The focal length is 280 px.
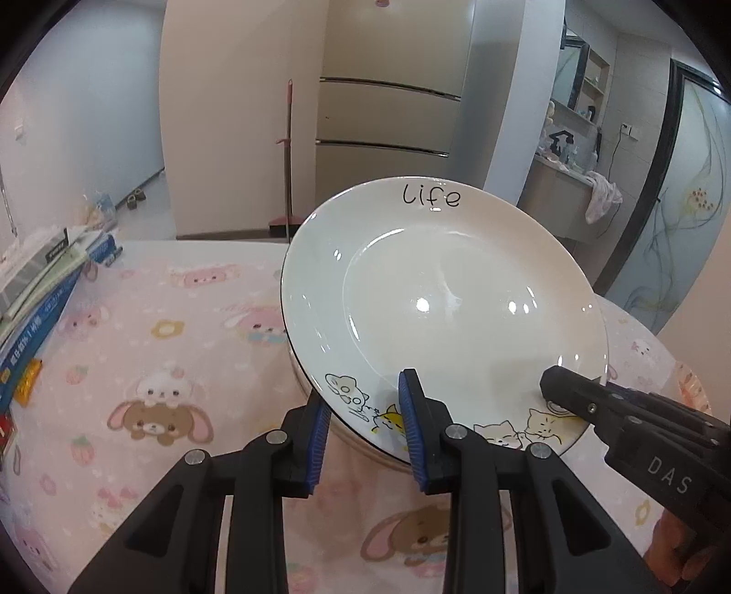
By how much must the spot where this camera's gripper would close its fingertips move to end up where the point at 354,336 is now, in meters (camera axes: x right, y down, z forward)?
(-0.005, -0.019, 0.020)

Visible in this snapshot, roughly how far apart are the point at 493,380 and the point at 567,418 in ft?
0.164

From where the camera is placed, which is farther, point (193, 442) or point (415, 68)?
point (415, 68)

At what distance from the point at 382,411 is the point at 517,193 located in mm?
1430

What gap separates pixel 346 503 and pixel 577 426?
13.5 centimetres

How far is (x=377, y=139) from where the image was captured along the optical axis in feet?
2.918

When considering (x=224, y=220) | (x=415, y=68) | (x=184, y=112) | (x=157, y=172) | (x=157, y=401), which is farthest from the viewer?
(x=157, y=172)

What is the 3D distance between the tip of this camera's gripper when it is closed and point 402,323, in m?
0.047

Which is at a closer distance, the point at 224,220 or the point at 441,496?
the point at 441,496

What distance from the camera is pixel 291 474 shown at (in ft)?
0.218

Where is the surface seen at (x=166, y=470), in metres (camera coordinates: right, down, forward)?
(-0.129, 0.105, 0.124)

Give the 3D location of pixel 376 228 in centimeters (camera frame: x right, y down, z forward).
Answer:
(0.8, -5.5, 19.0)

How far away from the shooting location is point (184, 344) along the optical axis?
7.92 inches

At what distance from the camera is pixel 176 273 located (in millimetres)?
264

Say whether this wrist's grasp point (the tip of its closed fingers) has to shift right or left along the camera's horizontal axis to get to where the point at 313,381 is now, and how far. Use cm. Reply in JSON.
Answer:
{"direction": "left", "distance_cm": 2.0}

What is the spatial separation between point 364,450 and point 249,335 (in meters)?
0.130

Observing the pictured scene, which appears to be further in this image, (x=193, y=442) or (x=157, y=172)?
(x=157, y=172)

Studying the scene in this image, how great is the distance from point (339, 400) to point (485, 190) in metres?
1.331

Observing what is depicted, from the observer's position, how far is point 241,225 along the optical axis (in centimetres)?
151.8

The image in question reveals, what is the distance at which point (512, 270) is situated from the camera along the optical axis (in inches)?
7.43

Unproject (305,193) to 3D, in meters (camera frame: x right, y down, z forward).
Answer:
(-0.290, -0.558, 1.265)

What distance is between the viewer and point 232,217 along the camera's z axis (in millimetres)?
1474

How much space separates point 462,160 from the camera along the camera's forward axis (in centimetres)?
129.2

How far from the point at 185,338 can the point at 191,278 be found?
0.283ft

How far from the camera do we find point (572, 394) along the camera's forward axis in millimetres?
105

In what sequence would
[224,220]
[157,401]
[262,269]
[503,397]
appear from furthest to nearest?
[224,220], [262,269], [157,401], [503,397]

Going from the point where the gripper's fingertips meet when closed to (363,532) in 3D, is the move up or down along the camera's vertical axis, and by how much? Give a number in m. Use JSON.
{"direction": "down", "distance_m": 0.094}
